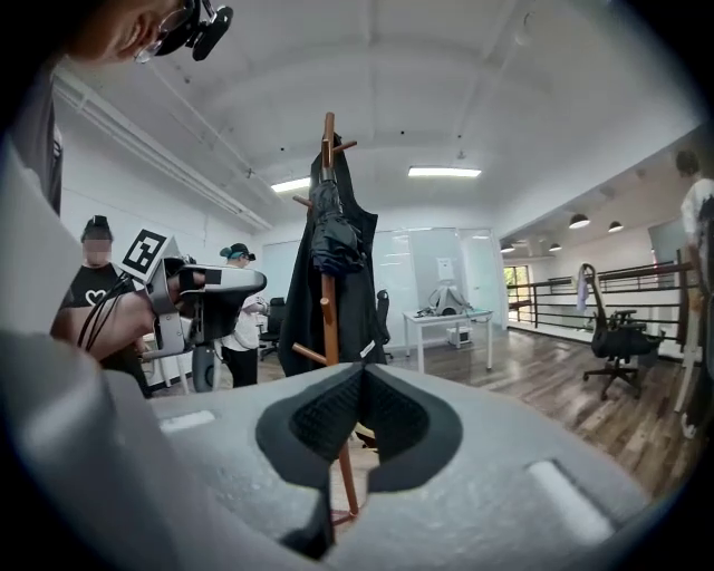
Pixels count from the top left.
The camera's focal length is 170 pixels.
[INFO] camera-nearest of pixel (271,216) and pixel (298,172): pixel (298,172)
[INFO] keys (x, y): can't see any keys
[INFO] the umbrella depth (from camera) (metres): 0.32
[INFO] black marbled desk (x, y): not in this picture
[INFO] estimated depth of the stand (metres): 0.37
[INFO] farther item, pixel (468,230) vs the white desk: pixel (468,230)
